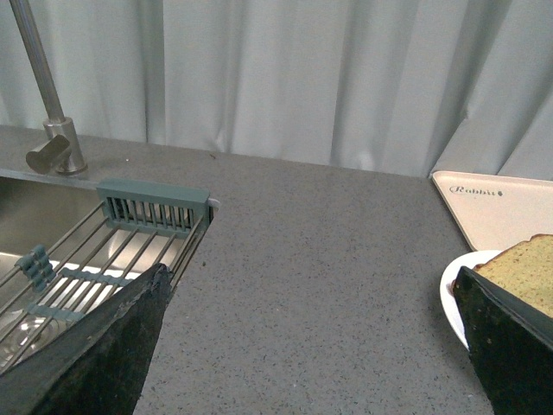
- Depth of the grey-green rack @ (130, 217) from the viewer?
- 55.6 centimetres.
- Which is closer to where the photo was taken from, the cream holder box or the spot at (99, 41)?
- There isn't a cream holder box in this view.
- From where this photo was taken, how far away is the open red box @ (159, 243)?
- The camera can't see the open red box from here.
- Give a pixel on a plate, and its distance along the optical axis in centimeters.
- (447, 281), 39.3 centimetres
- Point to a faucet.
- (42, 86)
